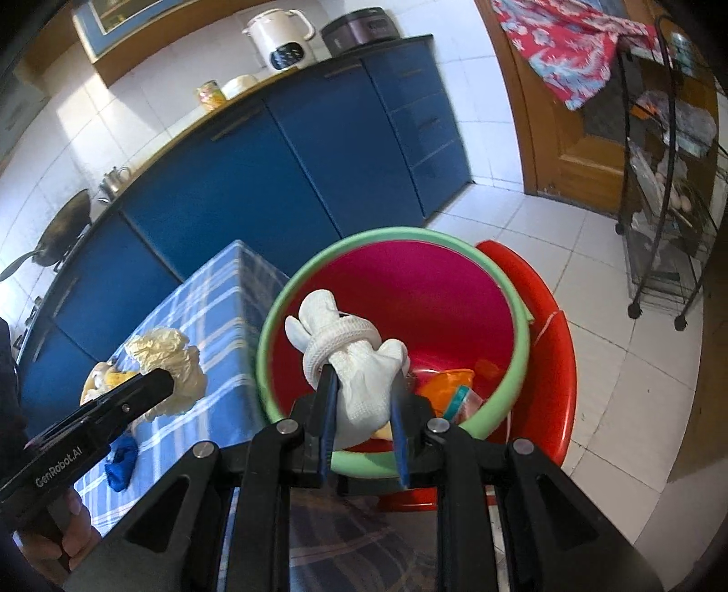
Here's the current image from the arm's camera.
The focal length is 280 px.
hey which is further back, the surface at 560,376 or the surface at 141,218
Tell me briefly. The more distant is the surface at 141,218.
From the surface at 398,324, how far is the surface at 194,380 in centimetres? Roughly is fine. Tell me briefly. I get 29 cm.
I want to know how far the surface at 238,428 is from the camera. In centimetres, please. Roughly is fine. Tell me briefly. The surface at 238,428 sits about 19 cm away.
